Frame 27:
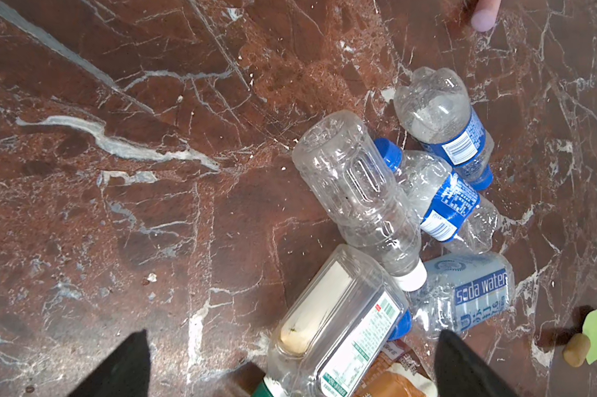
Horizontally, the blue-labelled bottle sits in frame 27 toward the right.
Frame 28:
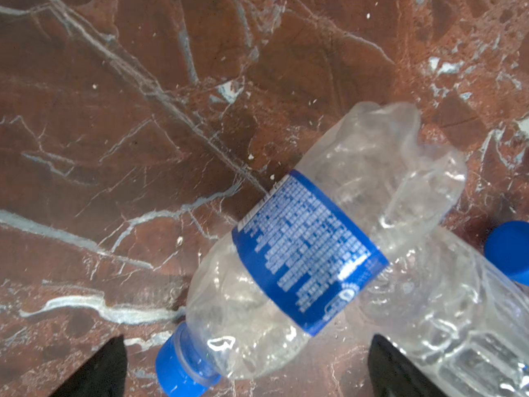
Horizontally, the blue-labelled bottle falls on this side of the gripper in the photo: right
